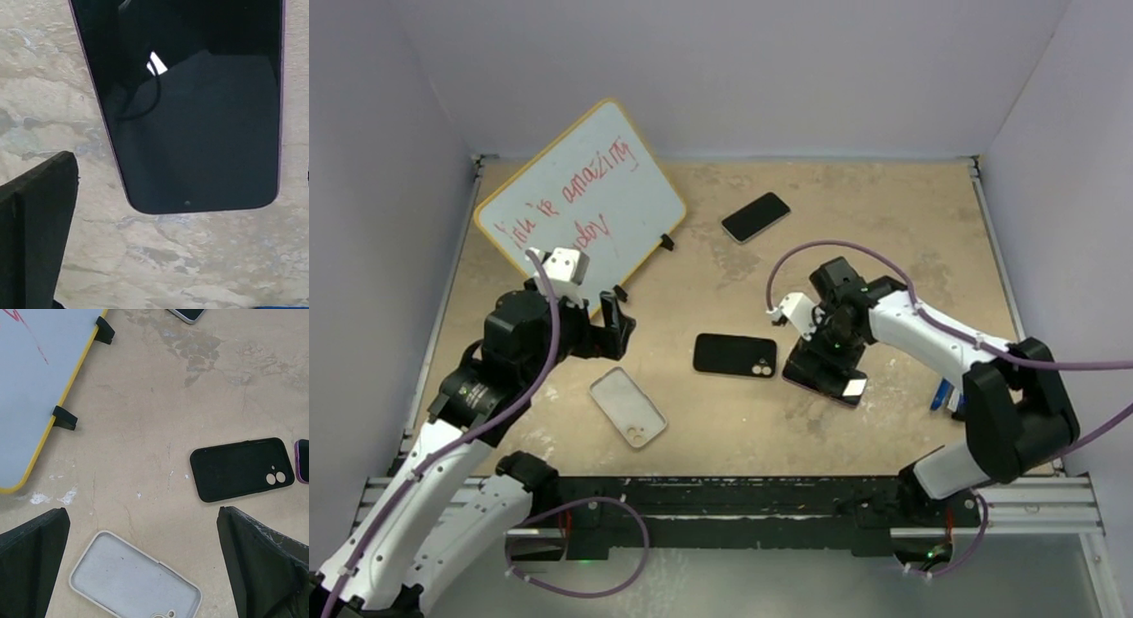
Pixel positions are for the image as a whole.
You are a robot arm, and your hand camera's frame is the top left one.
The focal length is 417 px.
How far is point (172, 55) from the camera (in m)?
0.152
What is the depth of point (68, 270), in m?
0.257
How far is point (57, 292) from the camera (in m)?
0.275
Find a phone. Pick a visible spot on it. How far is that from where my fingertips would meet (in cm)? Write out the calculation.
Where the fingertips would meet: at (192, 156), depth ~ 15.0 cm
Phone: at (176, 40), depth ~ 14.7 cm
Ahead = object depth - fingertip depth = 14.7 - 15.0 = -0.3 cm
Right of the fingertips ~ -0.6 cm
Down from the fingertips ~ -4.1 cm
Total distance = sqrt(ahead**2 + right**2 + down**2) = sqrt((-0.3)**2 + (-0.6)**2 + (-4.1)**2) = 4.2 cm
